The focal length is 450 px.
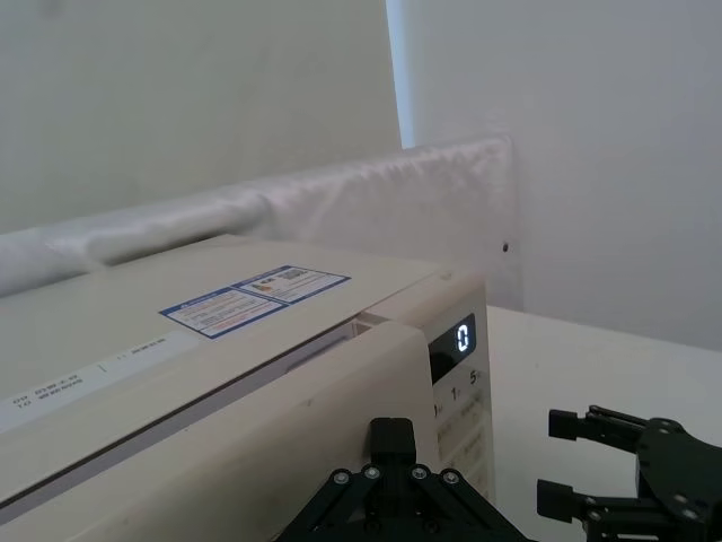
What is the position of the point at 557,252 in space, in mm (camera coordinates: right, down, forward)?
(347, -34, 803)

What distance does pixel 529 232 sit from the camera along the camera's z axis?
32.51 inches

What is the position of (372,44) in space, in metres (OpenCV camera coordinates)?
(0.014, -0.404, 0.793)

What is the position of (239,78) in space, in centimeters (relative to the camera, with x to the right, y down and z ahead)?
(-16.9, -25.9, 59.9)

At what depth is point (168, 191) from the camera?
540 mm

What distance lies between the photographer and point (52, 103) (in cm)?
44.1

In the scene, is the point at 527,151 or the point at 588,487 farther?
the point at 527,151

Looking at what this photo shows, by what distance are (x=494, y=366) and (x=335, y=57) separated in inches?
21.34

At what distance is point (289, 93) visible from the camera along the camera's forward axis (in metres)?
0.666

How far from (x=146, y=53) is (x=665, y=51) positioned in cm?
68.5

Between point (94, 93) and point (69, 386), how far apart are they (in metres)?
0.410

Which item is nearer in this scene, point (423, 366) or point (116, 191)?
point (423, 366)

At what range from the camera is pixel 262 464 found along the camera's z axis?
0.488 ft

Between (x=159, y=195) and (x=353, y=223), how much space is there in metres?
0.238

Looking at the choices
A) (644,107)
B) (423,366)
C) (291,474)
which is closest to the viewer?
(291,474)

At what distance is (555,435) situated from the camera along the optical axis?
30.2 cm

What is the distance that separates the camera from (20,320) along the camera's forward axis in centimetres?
26.8

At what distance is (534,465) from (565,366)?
0.196 m

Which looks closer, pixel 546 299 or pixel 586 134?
pixel 586 134

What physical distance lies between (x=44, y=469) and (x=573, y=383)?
534 millimetres

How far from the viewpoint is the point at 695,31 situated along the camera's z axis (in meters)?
0.599

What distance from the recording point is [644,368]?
54.3 cm

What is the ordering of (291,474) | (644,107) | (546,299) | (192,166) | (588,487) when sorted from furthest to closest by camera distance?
(546,299)
(644,107)
(192,166)
(588,487)
(291,474)
